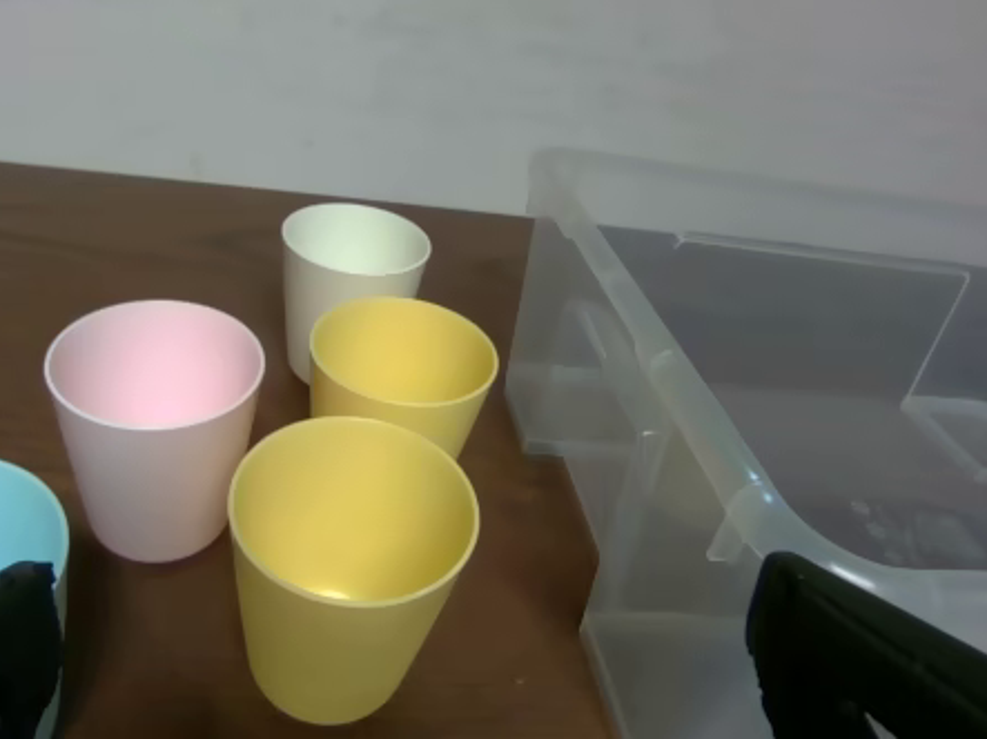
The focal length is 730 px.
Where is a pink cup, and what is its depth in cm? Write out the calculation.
Position in the image: (154, 363)
Endpoints: (136, 303), (206, 543)
Apparent size = √((206 − 136)² + (543 − 303)²) = 250 px
Real size ≈ 9.7 cm
Distance = focal length × real size / apparent size = 730 × 9.7 / 250 = 28.3 cm
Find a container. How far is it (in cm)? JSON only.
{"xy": [803, 357], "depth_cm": 44.5}
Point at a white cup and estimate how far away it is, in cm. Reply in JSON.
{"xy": [357, 248], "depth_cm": 39.0}
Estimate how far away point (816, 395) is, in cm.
46.0
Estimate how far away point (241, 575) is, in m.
0.210
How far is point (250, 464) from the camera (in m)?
0.227
